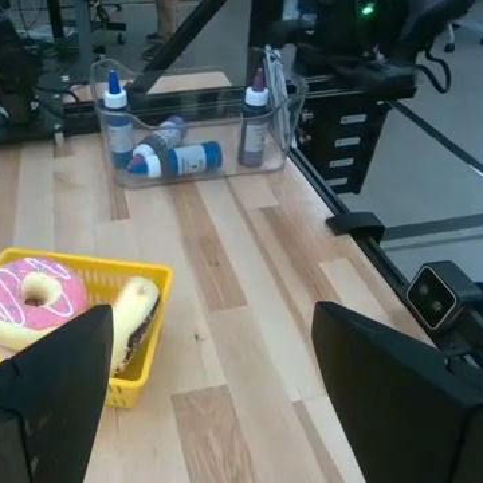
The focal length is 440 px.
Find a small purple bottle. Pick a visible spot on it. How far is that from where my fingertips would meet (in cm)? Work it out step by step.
Where the fingertips would meet: pixel (219, 322), depth ≈ 11.0 cm
Small purple bottle: pixel (254, 108), depth ≈ 54.2 cm
Ahead = object depth − fingertip depth = 54.2 − 11.0 = 43.2 cm
Right of the fingertips ≈ 8.4 cm
Down from the fingertips ≈ -19.1 cm
Straight-line distance = √(ahead² + right² + down²) = √(43.2² + 8.4² + (-19.1)²) = 48.0 cm
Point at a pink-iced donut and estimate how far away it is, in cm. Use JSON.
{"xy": [31, 294], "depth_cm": 34.3}
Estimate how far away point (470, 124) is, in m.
2.51
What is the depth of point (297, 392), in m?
0.34
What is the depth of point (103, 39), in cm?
337.7
